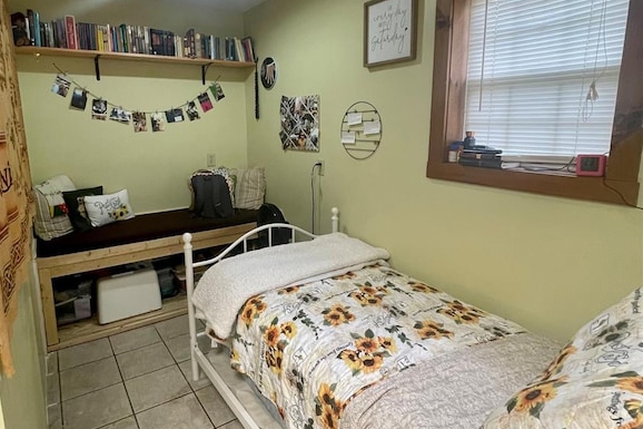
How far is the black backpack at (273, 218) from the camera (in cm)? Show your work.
Edges: (265, 202), (265, 247)
True size ≈ 36.5 cm
Size in the image = 247 - 202 = 45 px
Focal length ≈ 370 px
Distance = focal length * true size / size in the image = 370 * 36.5 / 45 = 300.1 cm
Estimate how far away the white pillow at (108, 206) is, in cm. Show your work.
Edges: (86, 214), (130, 202)
True size ≈ 33.8 cm
Size in the image = sqrt((130 - 86)^2 + (214 - 202)^2) = 46 px
Distance = focal length * true size / size in the image = 370 * 33.8 / 46 = 271.9 cm
